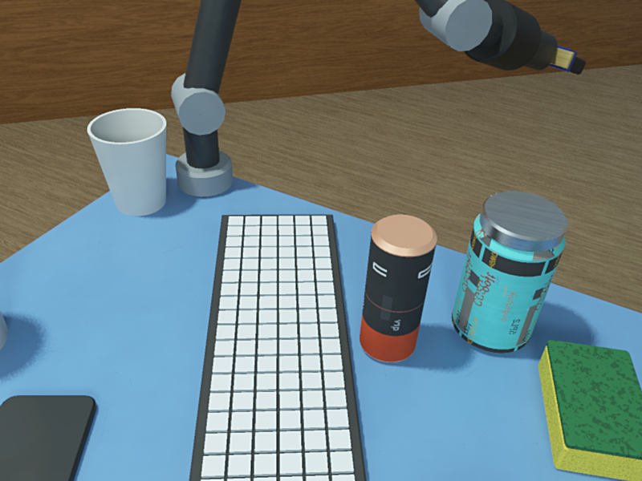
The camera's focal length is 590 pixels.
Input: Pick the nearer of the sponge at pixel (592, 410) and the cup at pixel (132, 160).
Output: the sponge
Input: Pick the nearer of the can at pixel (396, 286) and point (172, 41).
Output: the can at pixel (396, 286)
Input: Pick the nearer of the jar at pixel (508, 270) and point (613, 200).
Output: the jar at pixel (508, 270)
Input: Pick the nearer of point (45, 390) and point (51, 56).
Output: point (45, 390)
